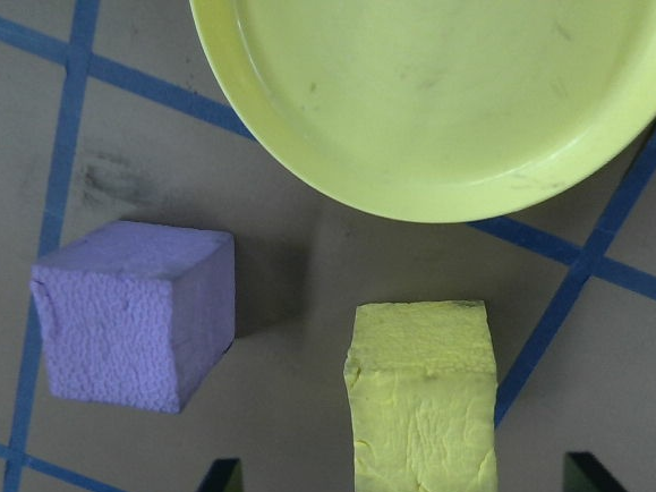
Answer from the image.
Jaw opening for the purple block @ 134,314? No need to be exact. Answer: roughly 9 cm
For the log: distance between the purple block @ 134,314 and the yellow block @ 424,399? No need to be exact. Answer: roughly 11 cm
